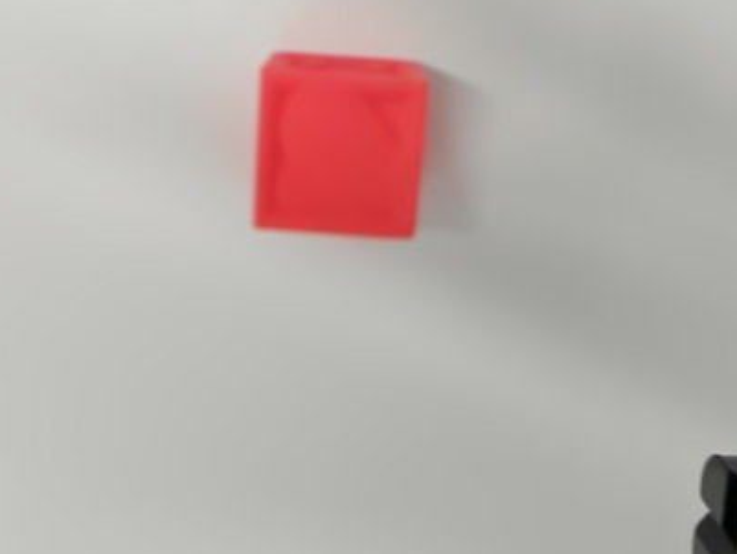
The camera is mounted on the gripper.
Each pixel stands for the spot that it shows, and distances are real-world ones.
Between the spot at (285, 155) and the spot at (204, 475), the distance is 16.2 centimeters.
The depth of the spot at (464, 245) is 36.4 centimeters.
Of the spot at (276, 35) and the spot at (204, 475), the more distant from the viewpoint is the spot at (204, 475).
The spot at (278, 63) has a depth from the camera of 30.5 centimeters.
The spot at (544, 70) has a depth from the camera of 34.2 centimeters.
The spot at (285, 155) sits 30.0 centimeters from the camera.
